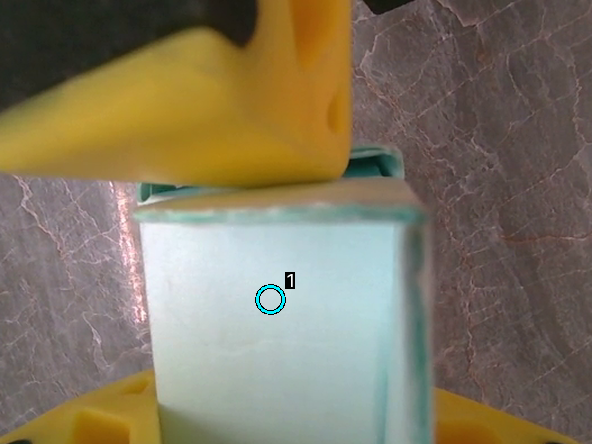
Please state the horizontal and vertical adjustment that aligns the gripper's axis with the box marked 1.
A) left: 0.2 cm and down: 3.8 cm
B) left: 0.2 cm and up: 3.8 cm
B)

